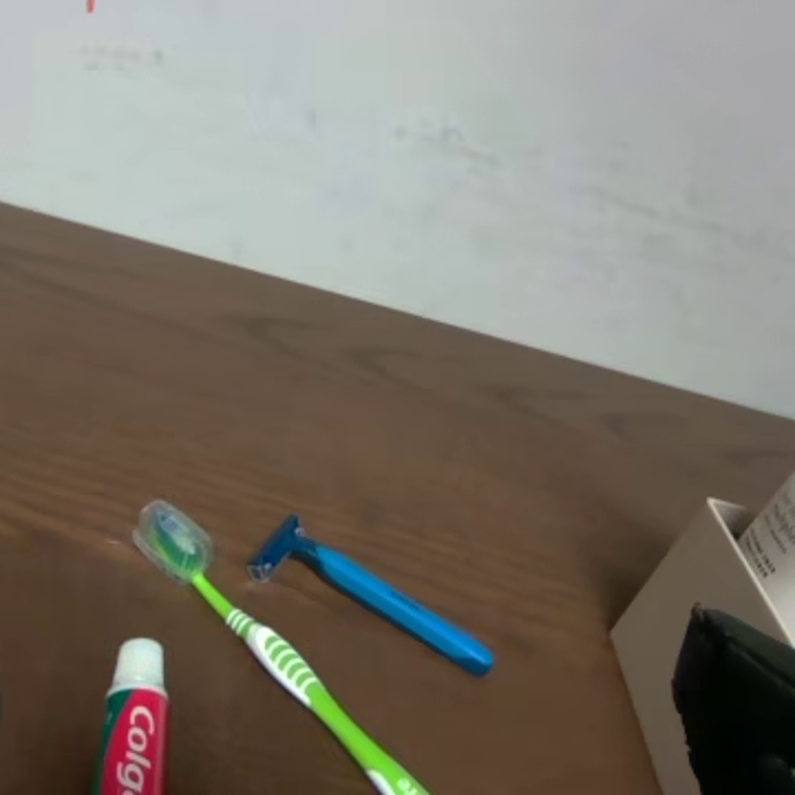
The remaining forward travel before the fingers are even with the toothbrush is 18.5 centimetres.
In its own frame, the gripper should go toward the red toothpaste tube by 6.2 centimetres left and 12.4 centimetres down.
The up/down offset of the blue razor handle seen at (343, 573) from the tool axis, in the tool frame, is 14.2 centimetres down.
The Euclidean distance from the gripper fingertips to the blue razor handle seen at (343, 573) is 23.6 centimetres.
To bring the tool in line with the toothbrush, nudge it left.
